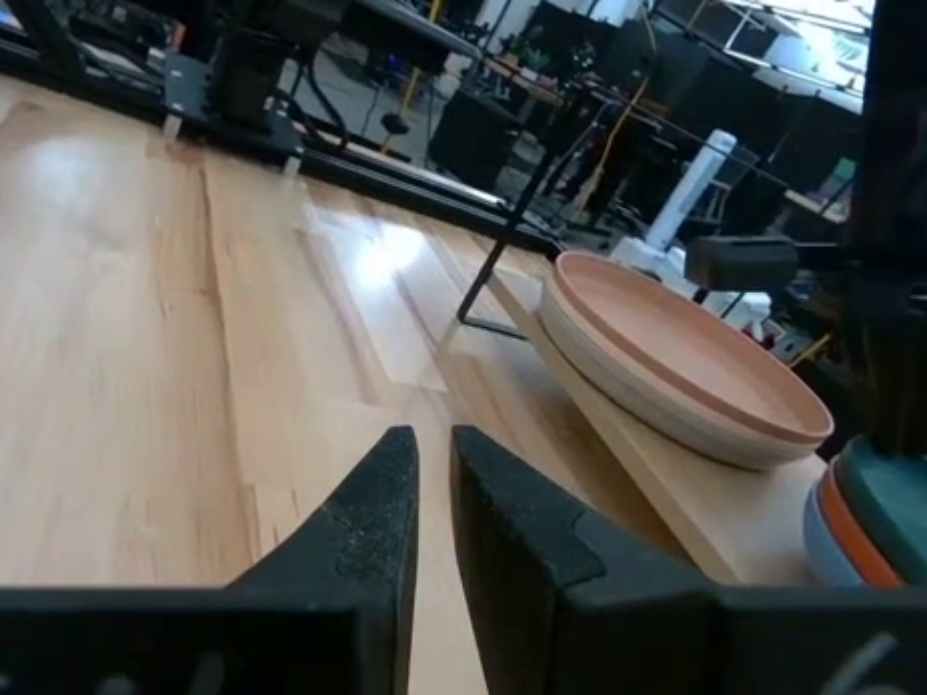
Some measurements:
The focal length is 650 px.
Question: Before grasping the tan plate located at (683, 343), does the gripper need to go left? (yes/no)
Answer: no

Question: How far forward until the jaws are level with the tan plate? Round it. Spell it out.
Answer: thirty-two centimetres

